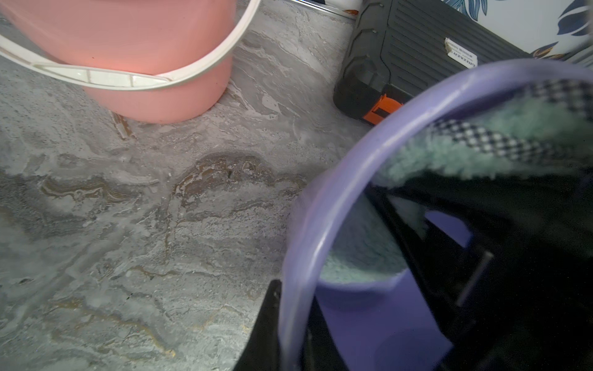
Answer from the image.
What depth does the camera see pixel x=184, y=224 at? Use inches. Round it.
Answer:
Close to 9 inches.
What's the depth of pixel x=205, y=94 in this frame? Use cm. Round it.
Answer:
Somewhere near 22 centimeters.
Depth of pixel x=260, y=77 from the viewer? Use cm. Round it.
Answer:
Depth: 31 centimeters.
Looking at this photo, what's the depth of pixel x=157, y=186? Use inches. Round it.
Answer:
9 inches from the camera.
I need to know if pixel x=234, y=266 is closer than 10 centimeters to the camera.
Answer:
no
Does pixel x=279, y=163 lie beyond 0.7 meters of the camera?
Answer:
no
